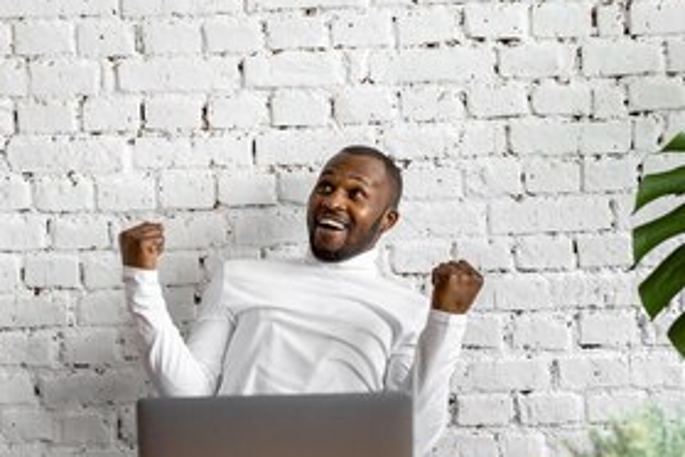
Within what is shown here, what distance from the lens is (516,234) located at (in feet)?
9.56

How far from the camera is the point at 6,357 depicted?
2.97 metres

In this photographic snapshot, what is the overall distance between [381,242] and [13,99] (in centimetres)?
83

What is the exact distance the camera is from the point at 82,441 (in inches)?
118

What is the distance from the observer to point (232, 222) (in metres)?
2.94

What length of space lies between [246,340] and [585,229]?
741 millimetres

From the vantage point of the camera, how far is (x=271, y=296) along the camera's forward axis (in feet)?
9.16

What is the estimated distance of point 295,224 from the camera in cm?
294

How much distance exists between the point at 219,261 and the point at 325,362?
33cm

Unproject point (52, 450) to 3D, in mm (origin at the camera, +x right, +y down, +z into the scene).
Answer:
(-615, 471, 2990)

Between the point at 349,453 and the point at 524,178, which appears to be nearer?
the point at 349,453

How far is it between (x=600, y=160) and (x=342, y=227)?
0.58 m

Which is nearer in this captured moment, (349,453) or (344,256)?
(349,453)

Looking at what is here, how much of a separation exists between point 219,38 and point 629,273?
0.99m

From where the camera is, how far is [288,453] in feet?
6.39

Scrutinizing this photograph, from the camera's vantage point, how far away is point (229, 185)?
292 cm

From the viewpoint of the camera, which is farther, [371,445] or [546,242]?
[546,242]

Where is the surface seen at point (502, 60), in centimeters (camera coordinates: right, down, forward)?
(33, -35, 288)

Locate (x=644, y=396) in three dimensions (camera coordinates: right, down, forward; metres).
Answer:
(0.63, 0.35, 2.94)

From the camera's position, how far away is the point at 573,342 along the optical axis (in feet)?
9.62

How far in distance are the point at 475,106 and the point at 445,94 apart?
66 millimetres
